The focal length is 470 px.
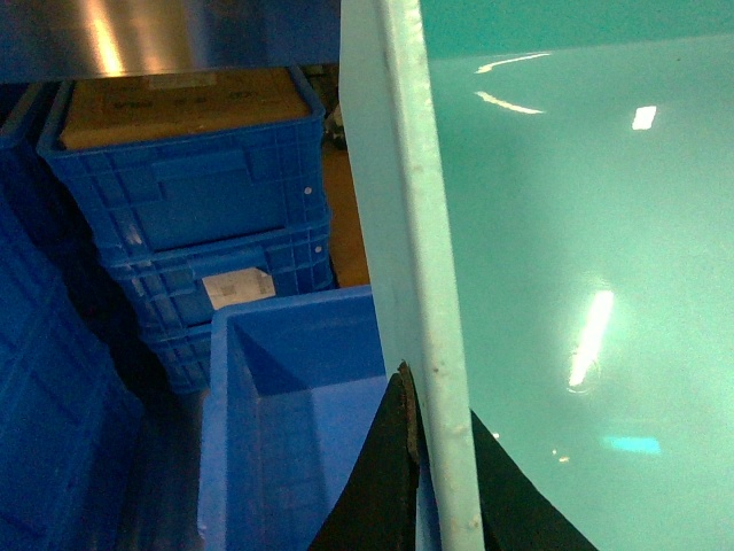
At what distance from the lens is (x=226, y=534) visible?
0.359m

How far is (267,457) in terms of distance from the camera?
0.583 m

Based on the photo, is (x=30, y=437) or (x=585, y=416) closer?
(x=585, y=416)

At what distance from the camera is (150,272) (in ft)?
2.078

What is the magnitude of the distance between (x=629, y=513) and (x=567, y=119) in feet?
0.450

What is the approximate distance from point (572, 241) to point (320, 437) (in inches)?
20.05

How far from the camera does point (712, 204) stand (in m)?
0.173

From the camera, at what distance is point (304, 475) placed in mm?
569

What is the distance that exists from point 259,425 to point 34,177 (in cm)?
42.0

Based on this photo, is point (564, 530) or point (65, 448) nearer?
point (564, 530)

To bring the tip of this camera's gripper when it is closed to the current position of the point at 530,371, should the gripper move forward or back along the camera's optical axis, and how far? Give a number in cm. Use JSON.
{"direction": "forward", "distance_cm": 5.2}

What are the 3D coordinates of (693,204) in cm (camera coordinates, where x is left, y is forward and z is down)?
(-11.8, 17.2, -3.0)

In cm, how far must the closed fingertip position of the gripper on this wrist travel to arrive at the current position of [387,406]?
1.8

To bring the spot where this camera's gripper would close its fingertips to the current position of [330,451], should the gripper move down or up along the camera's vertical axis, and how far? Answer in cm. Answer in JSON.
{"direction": "down", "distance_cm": 19.0}

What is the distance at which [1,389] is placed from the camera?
1.550 feet

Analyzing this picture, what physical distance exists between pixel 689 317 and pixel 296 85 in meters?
0.607

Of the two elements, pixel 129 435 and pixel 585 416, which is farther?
pixel 129 435

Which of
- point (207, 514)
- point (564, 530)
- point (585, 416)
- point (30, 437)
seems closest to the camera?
point (564, 530)

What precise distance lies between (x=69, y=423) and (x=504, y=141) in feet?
2.139

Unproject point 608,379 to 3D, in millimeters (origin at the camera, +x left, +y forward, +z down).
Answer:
(-79, 157, 32)

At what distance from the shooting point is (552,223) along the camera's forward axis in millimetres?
161

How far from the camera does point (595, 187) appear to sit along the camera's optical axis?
0.167m

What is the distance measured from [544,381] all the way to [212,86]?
0.650m

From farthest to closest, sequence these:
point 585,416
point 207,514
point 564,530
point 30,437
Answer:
point 30,437, point 207,514, point 585,416, point 564,530

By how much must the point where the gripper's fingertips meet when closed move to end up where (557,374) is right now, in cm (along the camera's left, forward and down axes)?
(-5.1, 5.4, 0.7)

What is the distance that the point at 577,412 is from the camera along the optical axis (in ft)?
0.504

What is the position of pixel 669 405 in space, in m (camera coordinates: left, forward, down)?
(-0.101, 0.159, 0.042)
